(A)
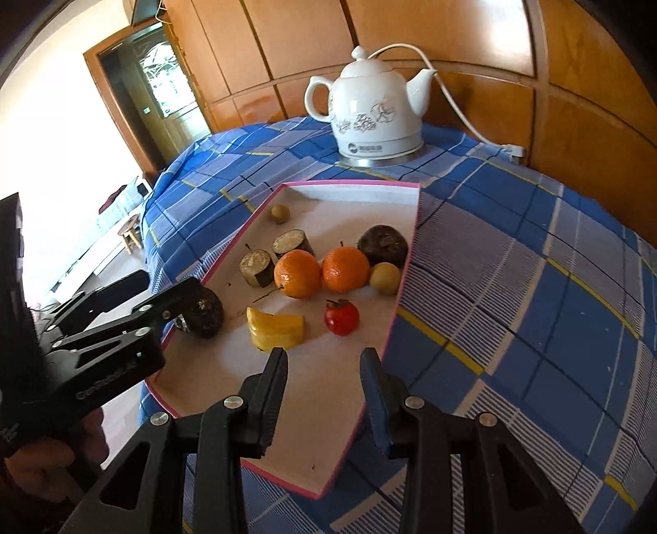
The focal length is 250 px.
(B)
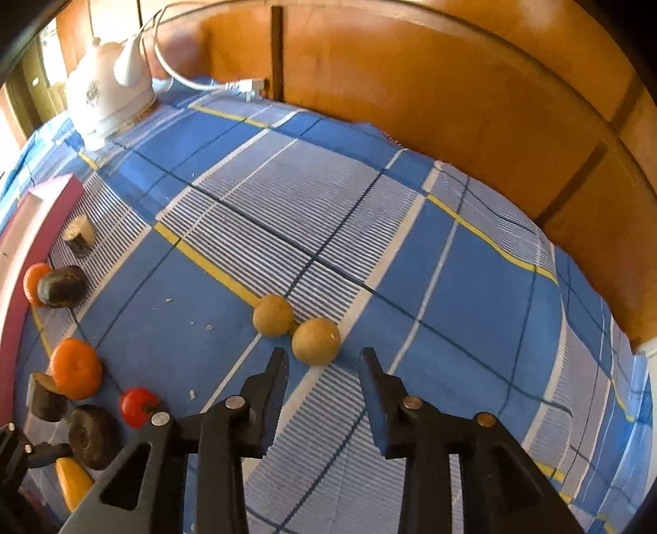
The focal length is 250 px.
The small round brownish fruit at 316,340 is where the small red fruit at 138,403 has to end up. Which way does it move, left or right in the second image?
right

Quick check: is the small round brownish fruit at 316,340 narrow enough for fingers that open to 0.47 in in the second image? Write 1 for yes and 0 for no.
0

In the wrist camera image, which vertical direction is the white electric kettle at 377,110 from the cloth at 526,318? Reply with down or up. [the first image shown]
up

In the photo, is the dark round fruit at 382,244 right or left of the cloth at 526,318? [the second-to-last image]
left

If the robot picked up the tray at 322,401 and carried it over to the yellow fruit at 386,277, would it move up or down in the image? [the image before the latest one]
up

